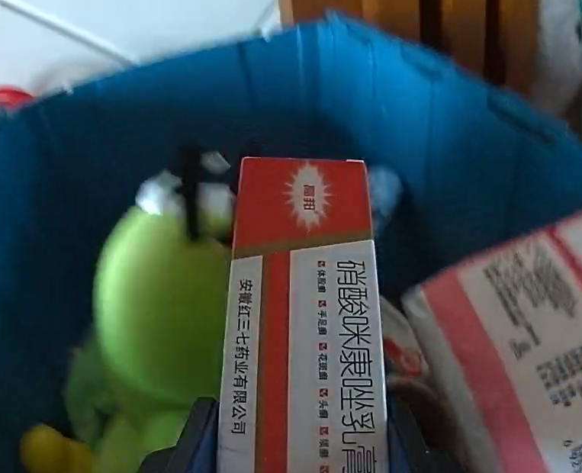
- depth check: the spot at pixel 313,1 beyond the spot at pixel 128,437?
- yes
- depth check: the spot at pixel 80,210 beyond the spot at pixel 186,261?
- yes
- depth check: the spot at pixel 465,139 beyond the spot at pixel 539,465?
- yes
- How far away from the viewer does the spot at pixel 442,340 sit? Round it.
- ~14 cm
